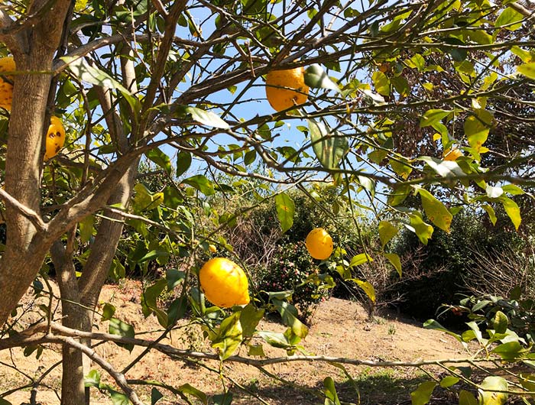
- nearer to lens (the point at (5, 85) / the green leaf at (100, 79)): green leaf at (100, 79)
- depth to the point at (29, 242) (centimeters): 109.6
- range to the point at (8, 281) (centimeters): 110.2
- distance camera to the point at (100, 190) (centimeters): 109.4
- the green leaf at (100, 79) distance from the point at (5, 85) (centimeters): 32.8
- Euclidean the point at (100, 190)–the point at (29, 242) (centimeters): 14.3
